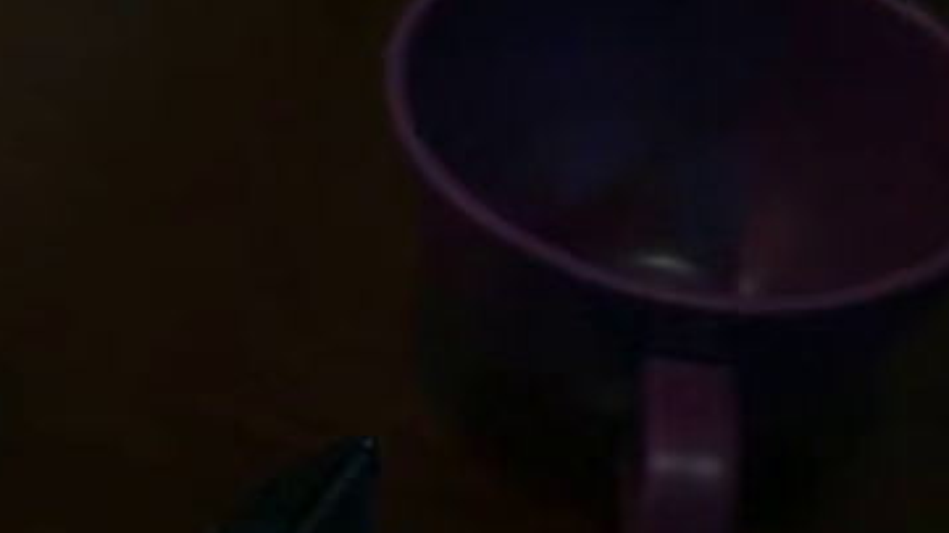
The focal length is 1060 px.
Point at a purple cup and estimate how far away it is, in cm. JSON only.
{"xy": [708, 161], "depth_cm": 20.5}
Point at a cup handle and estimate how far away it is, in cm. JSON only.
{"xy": [684, 468], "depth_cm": 12.6}
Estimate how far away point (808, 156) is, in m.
0.20
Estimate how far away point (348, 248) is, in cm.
20.4
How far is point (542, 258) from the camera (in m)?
0.13
